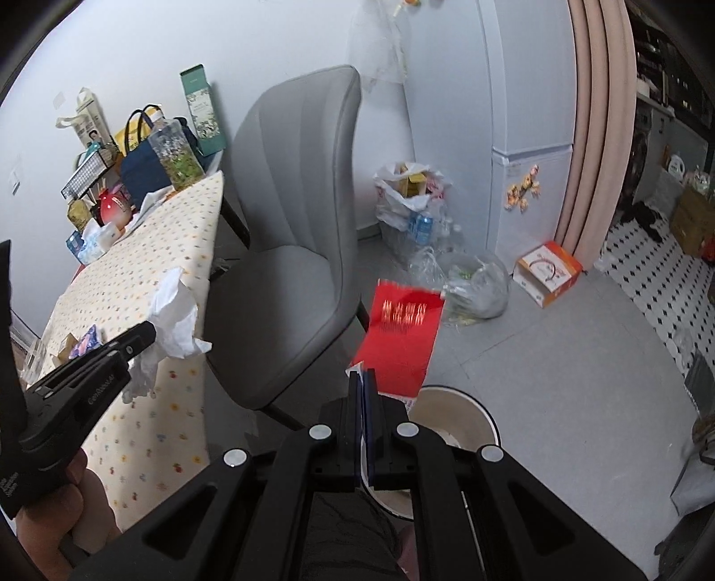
**Question:** Point (238, 187): less than 1 m from camera? Write 1 for yes and 0 for no.
**Answer:** 1

**Question:** Who's farther from the camera here, point (246, 381) or point (375, 162)?
**Answer:** point (375, 162)

**Question:** the depth at point (513, 396) in m? Leave out the unit.
**Answer:** 0.776

**Question:** If I'm looking through this camera, how far away is point (173, 427) in m? Leave out the unit.
**Answer:** 0.177

**Question:** Tell me the distance from the camera to point (294, 241). Report lengths in m. Leave out the unit.
**Answer:** 0.765

**Question:** How far does point (246, 381) sit from point (511, 311) in m? Leave out the unit.
**Answer:** 0.962

**Question:** At what distance from the camera does point (511, 311) appear in m? Leave out the unit.
**Answer:** 0.970

**Question:** Between point (294, 241) and point (375, 162), how far is it in m? Leave out the unit.
**Answer:** 0.618

